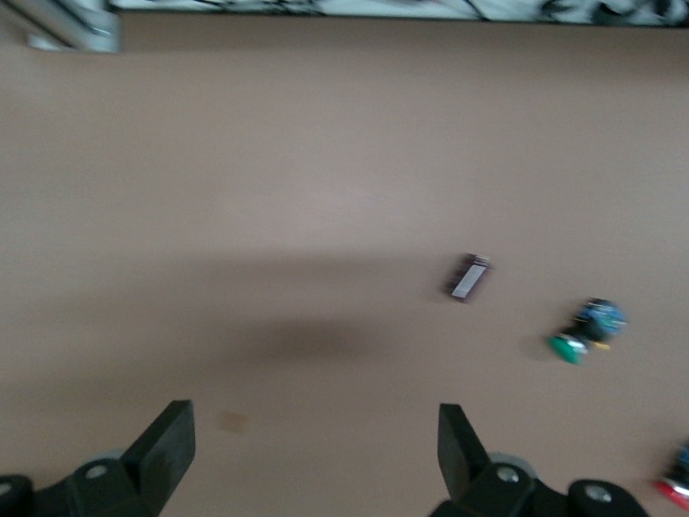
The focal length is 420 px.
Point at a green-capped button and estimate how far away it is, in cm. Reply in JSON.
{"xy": [581, 331], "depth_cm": 47.0}
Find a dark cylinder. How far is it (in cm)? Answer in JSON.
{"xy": [468, 277], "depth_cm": 46.0}
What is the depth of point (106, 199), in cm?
45.7
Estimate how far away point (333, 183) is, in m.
0.466
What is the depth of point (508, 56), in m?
0.463
